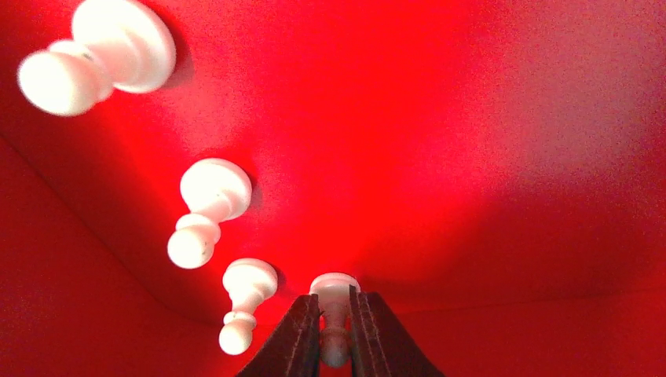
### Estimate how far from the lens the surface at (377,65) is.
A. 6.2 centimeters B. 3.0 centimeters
A.

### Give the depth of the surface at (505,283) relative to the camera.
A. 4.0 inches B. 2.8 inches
A.

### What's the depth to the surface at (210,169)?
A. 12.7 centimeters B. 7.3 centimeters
B.

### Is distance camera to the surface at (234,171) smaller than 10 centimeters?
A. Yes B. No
A.

